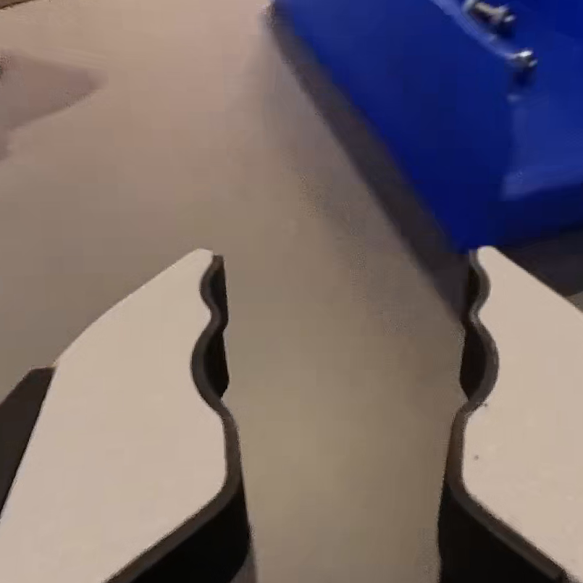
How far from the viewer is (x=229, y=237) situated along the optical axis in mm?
271

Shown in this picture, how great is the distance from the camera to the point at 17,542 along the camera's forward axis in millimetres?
69

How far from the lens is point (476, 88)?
206 millimetres

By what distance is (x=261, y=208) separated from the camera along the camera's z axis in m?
0.284

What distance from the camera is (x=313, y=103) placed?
13.43 inches

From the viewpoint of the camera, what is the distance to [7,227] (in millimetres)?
272
